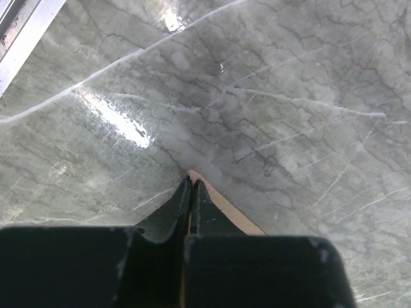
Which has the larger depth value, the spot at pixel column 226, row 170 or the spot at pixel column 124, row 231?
the spot at pixel column 226, row 170

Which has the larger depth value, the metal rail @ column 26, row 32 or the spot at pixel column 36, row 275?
the metal rail @ column 26, row 32

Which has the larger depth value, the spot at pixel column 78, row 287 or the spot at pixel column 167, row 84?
the spot at pixel column 167, row 84

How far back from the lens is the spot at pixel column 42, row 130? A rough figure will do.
around 0.14 meters

